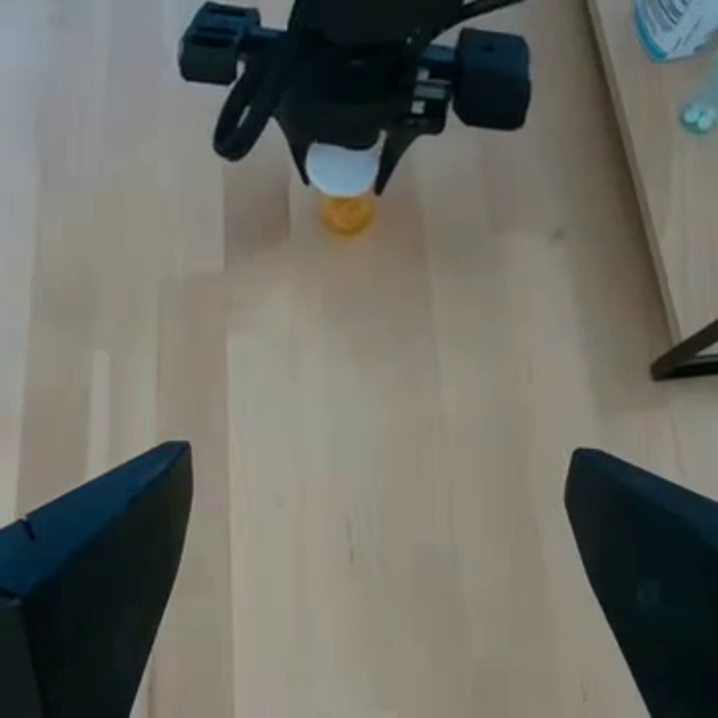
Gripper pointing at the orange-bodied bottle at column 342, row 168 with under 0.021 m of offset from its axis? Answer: no
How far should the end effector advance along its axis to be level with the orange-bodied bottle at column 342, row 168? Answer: roughly 0.308 m
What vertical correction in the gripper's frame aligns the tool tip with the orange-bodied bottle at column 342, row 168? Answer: 0.034 m up
